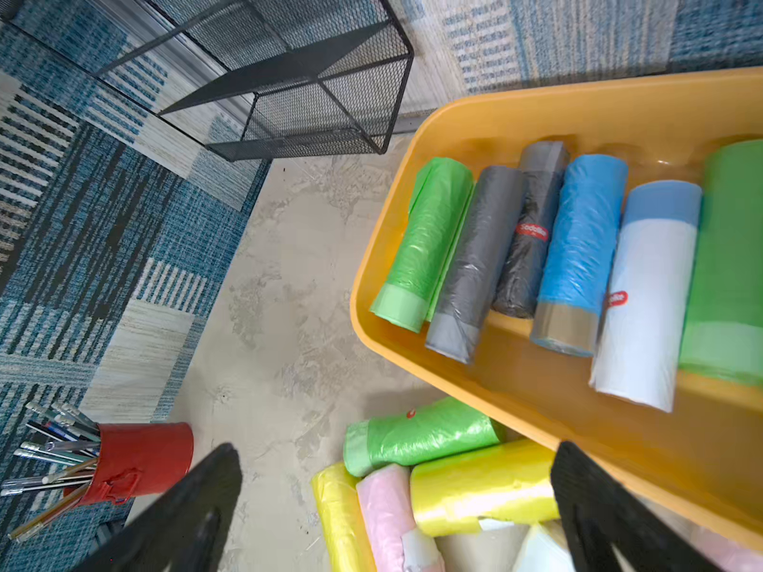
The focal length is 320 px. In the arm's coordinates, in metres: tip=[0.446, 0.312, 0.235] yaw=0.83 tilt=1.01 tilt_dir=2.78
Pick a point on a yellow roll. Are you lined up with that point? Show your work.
Yellow roll: at (474, 489)
Going straight down, the gripper lands at: (518, 456)
Gap right in the image: about -0.034 m
Gap up in the image: about -0.020 m
Image right, in the arm's axes = (cos(yaw), sin(yaw)) = (cos(0.83), sin(0.83)) = (0.675, 0.738)
Image up, in the arm's axes = (-sin(yaw), cos(yaw)) = (-0.738, 0.675)
Move = gap right * image right + gap up * image up = -0.034 * (0.675, 0.738) + (-0.020) * (-0.738, 0.675) = (-0.008, -0.039) m
Goal = tip + move = (0.446, 0.312) + (-0.008, -0.039) = (0.438, 0.273) m
Distance to move = sqrt((-0.008)^2 + (-0.039)^2) = 0.040 m
Lined up (within 0.02 m)? 0.040 >= 0.02, so no
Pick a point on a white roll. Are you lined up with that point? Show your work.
White roll: at (633, 374)
Going straight down, the gripper lands at: (518, 456)
Gap right in the image: about 0.080 m
Gap up in the image: about 0.046 m
Image right, in the arm's axes = (cos(yaw), sin(yaw)) = (cos(0.83), sin(0.83)) = (0.675, 0.738)
Image up, in the arm's axes = (-sin(yaw), cos(yaw)) = (-0.738, 0.675)
Move = gap right * image right + gap up * image up = 0.080 * (0.675, 0.738) + 0.046 * (-0.738, 0.675) = (0.020, 0.090) m
Goal = tip + move = (0.446, 0.312) + (0.020, 0.090) = (0.466, 0.402) m
Distance to move = sqrt(0.020^2 + 0.090^2) = 0.092 m
Lined up (within 0.02 m)? 0.092 >= 0.02, so no
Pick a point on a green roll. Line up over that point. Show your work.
Green roll: at (735, 294)
Going straight down, the gripper lands at: (518, 456)
Gap right in the image: about 0.141 m
Gap up in the image: about 0.084 m
Image right, in the arm's axes = (cos(yaw), sin(yaw)) = (cos(0.83), sin(0.83)) = (0.675, 0.738)
Image up, in the arm's axes = (-sin(yaw), cos(yaw)) = (-0.738, 0.675)
Move = gap right * image right + gap up * image up = 0.141 * (0.675, 0.738) + 0.084 * (-0.738, 0.675) = (0.033, 0.161) m
Goal = tip + move = (0.446, 0.312) + (0.033, 0.161) = (0.479, 0.473) m
Distance to move = sqrt(0.033^2 + 0.161^2) = 0.164 m
Lined up to begin with (within 0.02 m)? 0.164 >= 0.02, so no
